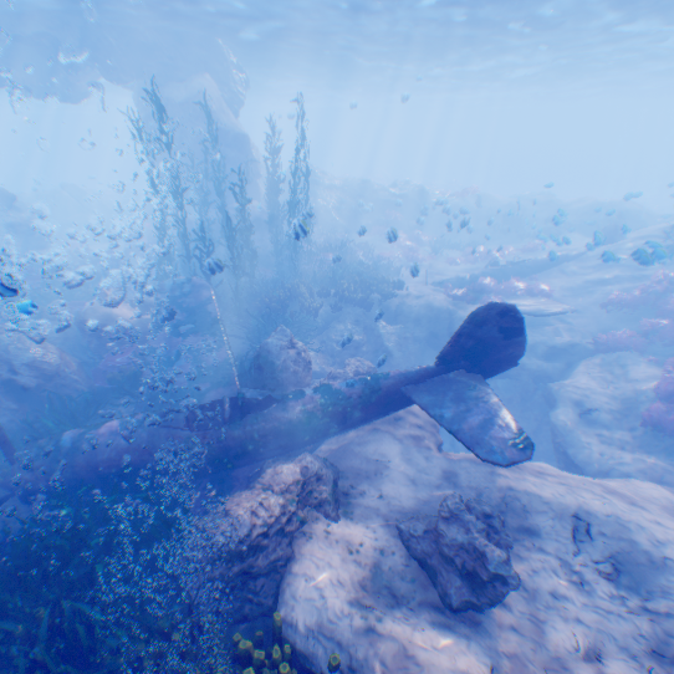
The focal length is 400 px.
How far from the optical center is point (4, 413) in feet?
32.5

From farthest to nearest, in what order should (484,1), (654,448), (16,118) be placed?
(16,118)
(484,1)
(654,448)

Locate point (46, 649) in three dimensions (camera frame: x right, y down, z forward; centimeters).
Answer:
(-374, 402, 492)

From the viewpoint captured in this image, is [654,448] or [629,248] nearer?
[654,448]

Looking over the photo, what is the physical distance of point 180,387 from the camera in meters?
10.3

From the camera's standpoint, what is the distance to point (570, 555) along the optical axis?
649 centimetres

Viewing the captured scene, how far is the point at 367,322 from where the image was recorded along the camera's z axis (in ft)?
54.3

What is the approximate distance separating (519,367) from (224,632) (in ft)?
43.5

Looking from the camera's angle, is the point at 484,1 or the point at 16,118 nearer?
the point at 484,1

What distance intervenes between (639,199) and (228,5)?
61134mm

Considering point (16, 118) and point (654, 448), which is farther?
point (16, 118)

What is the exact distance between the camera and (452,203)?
3310 centimetres

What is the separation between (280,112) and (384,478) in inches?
3023

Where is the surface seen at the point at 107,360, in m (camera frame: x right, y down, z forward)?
(-6.87, 0.69, 11.58)

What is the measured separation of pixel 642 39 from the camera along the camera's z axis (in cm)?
2653

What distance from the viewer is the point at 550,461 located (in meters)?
15.0

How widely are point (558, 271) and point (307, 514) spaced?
1925 centimetres

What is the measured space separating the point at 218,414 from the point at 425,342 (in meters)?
11.4

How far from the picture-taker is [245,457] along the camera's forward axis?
8.12m

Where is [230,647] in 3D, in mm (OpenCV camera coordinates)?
(-1513, 4388, 5532)

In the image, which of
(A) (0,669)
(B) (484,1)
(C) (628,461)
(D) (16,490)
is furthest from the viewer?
(B) (484,1)

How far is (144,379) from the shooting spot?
1045cm

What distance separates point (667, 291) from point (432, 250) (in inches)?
526
